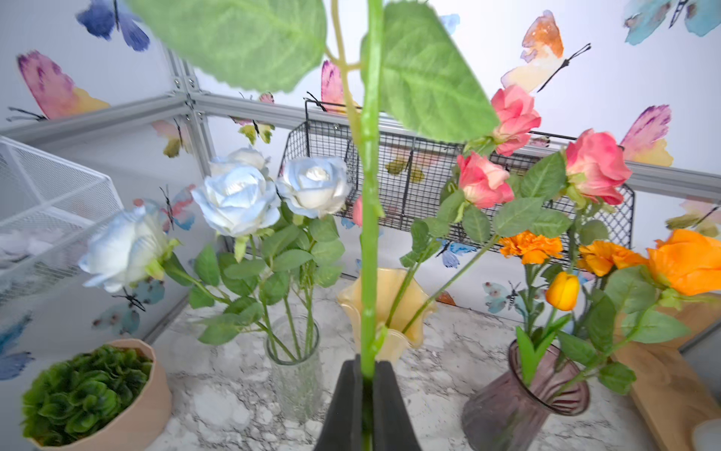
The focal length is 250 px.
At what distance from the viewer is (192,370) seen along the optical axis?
0.497 m

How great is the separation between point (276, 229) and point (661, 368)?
30.16 inches

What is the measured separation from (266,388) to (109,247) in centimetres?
37.8

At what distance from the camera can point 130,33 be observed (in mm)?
459

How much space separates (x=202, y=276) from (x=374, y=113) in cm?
29.9

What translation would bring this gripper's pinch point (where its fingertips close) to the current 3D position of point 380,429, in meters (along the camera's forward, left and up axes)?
(-0.034, -0.004, 0.005)

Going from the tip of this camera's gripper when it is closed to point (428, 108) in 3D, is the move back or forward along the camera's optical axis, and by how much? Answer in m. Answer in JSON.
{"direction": "back", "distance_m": 0.023}

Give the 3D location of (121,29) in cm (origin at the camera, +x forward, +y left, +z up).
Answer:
(44.6, 42.7, 33.1)

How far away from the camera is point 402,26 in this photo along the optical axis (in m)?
0.066

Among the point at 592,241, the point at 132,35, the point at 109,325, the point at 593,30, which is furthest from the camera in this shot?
the point at 109,325

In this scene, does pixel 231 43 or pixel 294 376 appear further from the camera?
pixel 294 376

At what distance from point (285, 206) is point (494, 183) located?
24.5 cm

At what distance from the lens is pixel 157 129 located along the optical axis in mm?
544

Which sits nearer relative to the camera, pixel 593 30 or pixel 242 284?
pixel 242 284

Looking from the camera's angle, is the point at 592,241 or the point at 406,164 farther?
the point at 406,164

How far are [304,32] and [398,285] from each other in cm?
39.6

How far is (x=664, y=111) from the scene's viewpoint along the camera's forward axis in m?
0.405

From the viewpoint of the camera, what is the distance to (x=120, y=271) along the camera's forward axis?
0.228m

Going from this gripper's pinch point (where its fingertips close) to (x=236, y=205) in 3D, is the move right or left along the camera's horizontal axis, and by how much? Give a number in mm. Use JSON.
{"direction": "left", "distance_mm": 119}

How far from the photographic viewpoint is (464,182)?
31.9cm

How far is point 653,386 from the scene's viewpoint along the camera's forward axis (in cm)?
47.1

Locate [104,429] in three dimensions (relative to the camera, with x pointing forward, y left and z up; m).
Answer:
(0.325, 0.335, -0.241)

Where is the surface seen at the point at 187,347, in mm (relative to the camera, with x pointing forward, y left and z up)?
(528, 370, -231)

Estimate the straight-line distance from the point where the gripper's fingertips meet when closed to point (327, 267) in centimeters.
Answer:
23.5

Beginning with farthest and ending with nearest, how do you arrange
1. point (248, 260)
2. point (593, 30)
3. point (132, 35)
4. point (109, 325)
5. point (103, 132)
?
point (109, 325)
point (132, 35)
point (103, 132)
point (593, 30)
point (248, 260)

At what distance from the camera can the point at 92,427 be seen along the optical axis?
33.2 cm

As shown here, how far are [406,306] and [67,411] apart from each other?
473 millimetres
